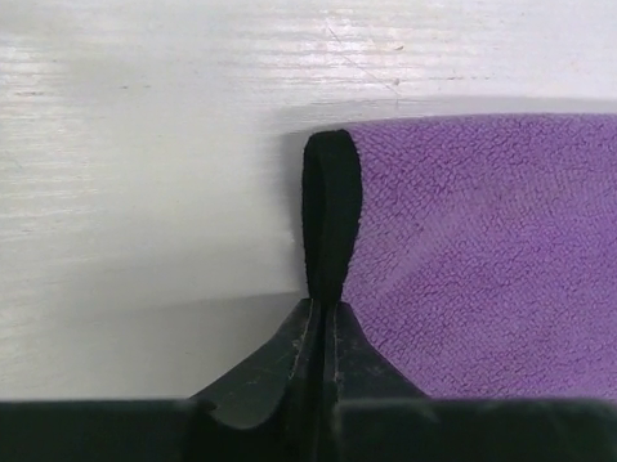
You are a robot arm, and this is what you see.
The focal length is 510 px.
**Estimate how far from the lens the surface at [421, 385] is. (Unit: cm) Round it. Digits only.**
16

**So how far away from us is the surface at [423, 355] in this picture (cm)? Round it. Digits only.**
16

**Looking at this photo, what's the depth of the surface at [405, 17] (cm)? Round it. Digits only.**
14

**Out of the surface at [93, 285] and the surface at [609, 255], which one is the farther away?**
surface at [609, 255]

